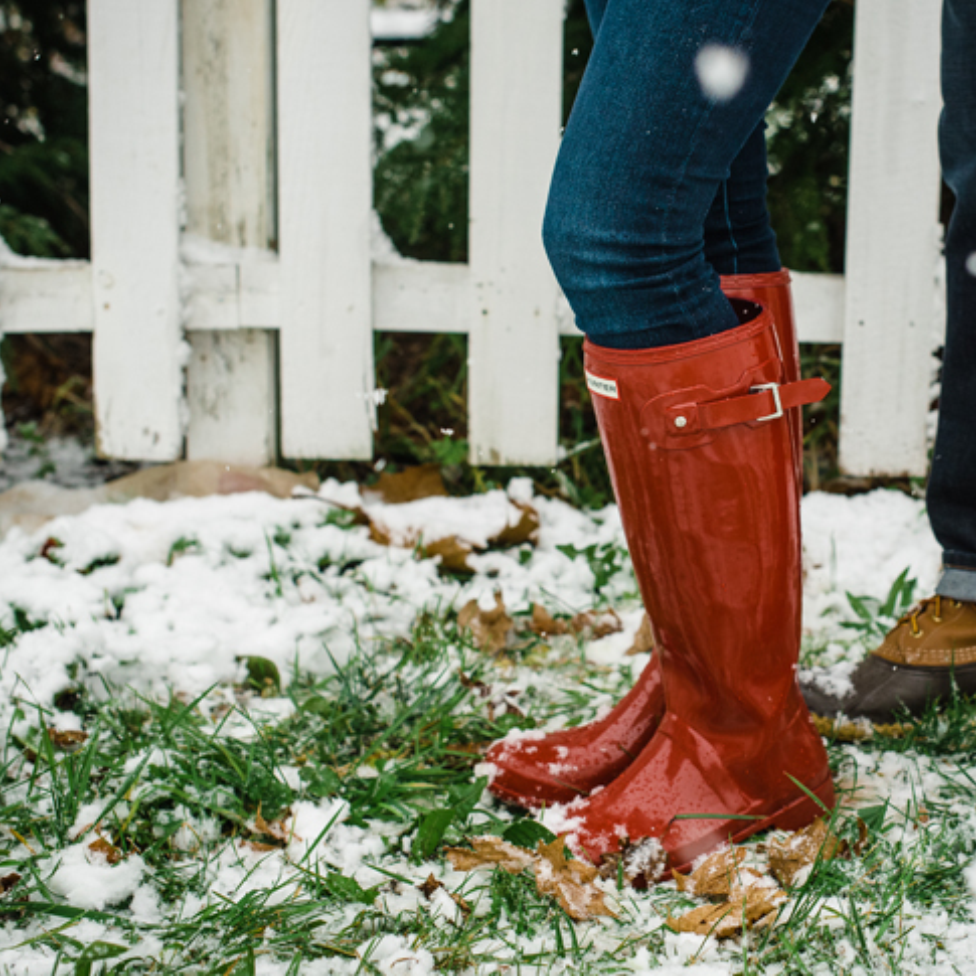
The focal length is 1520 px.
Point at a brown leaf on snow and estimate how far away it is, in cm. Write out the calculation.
Position in the image: (544, 870)
Endpoints: (453, 846), (618, 914)
Span in the image = sqrt((618 - 453)**2 + (914 - 846)**2) = 178 px
Actual span ~ 11.1 cm
Depth = focal length * actual span / span in the image = 1520 * 11.1 / 178 = 94.8 cm
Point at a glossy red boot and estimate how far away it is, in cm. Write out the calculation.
Position in the image: (711, 592)
Endpoints: (711, 846), (735, 302)
Span in the image = sqrt((735 - 711)**2 + (846 - 302)**2) = 545 px
Actual span ~ 35.1 cm
Depth = focal length * actual span / span in the image = 1520 * 35.1 / 545 = 97.9 cm
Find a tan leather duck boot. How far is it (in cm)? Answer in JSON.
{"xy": [962, 663], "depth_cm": 116.9}
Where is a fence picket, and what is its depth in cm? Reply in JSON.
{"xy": [894, 196], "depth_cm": 156.1}
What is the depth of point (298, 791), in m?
1.023
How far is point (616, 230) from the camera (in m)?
0.908
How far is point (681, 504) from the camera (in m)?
0.964
